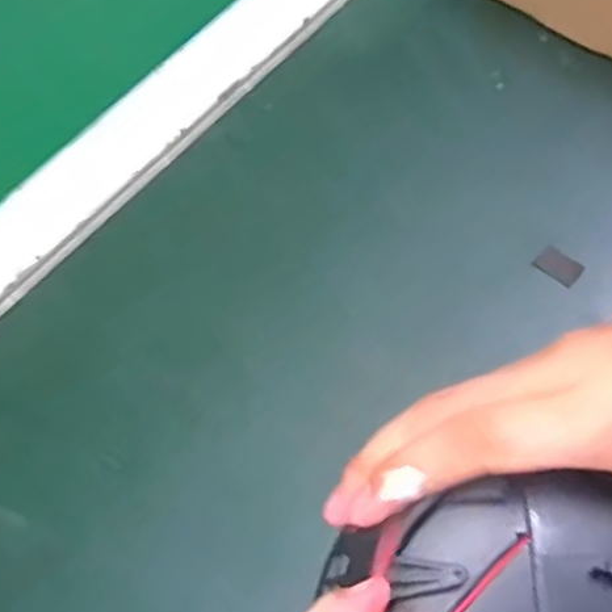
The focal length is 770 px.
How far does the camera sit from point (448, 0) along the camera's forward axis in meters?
0.405

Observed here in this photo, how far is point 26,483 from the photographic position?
331 mm

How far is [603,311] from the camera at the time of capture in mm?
321

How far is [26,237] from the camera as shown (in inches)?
14.94

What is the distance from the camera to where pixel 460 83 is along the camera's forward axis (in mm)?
372

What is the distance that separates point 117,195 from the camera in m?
0.386

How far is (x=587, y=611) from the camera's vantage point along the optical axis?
0.210 m

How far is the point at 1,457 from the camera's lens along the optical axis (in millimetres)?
338

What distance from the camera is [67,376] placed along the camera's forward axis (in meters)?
0.349

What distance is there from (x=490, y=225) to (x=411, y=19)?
12.8 cm

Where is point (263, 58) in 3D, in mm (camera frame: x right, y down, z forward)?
(-20, -130, 407)

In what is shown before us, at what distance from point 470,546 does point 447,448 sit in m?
0.037

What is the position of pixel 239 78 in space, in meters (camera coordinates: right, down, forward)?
(-0.032, -0.118, 0.404)

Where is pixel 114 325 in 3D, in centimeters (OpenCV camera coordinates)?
(-8.2, 0.8, 35.4)

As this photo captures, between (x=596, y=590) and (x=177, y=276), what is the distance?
0.725ft
